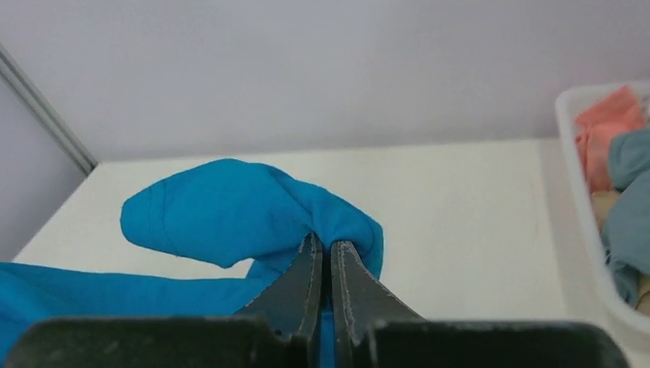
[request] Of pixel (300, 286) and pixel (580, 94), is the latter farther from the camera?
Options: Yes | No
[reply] Yes
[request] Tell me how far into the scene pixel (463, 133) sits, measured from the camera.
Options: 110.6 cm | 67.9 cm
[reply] 67.9 cm
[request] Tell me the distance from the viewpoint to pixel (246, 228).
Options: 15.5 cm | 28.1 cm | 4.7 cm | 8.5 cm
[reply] 15.5 cm
